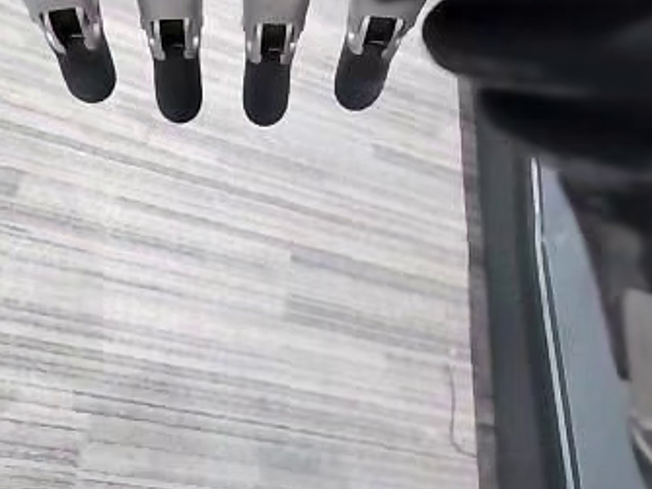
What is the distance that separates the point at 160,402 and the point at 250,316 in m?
0.131

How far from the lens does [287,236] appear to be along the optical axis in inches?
26.94

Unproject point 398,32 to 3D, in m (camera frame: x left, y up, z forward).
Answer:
(-0.016, 0.048, 0.139)

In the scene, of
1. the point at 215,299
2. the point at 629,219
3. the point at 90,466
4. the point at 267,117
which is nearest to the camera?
the point at 629,219

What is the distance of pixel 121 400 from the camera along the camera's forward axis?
536 mm

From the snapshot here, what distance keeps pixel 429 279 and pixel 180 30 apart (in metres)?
0.639

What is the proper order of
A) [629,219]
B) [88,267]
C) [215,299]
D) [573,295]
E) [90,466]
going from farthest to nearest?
[573,295], [215,299], [88,267], [90,466], [629,219]

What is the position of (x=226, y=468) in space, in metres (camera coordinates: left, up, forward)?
(0.096, -0.216, 0.560)

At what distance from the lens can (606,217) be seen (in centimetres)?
7.9

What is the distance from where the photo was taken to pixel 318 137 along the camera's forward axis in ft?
2.494

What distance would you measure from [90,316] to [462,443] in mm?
434

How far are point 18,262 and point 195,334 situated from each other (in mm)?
187

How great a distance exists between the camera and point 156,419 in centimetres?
54.5

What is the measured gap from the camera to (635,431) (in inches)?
4.02

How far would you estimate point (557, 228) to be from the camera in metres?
0.708

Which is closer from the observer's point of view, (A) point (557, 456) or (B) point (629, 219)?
(B) point (629, 219)

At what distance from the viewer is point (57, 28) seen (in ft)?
0.432

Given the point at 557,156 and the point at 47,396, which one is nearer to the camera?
the point at 557,156

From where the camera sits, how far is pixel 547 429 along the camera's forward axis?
614mm

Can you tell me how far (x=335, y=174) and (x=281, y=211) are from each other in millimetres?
99

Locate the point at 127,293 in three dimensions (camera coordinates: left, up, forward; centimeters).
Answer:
(19.9, -4.9, 57.3)

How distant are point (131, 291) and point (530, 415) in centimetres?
43.1
